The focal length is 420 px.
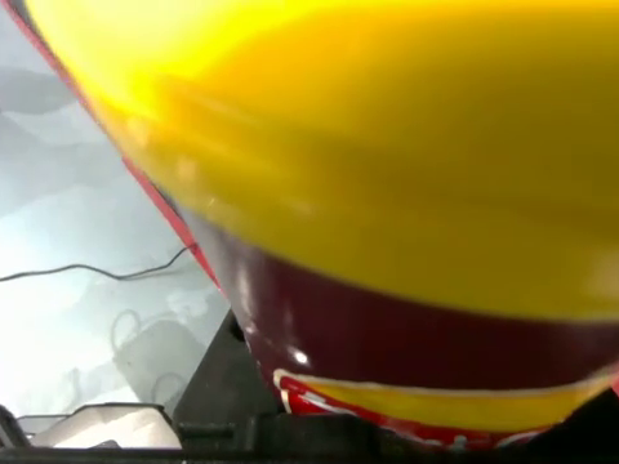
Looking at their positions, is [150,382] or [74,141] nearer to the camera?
[150,382]

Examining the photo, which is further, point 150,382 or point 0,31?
point 0,31

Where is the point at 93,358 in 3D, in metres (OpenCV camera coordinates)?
(-0.557, 0.331, 1.150)

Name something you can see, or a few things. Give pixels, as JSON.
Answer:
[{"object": "cable", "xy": [72, 266]}]

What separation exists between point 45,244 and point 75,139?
14.71 inches

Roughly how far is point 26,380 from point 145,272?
378 mm

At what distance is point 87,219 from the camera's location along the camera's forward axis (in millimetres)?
1326

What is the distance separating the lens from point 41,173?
55.05 inches

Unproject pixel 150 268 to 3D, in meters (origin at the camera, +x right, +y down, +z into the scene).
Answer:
(-0.450, 0.106, 1.252)

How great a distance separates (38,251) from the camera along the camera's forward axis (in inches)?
50.48

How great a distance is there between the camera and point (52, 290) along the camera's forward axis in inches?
48.53

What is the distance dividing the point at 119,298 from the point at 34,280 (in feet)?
0.815

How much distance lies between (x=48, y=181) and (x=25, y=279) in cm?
32.1

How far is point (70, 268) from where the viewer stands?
126.1 cm

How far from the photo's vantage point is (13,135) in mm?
1459

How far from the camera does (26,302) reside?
121.9 cm

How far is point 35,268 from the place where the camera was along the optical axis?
126.1 cm
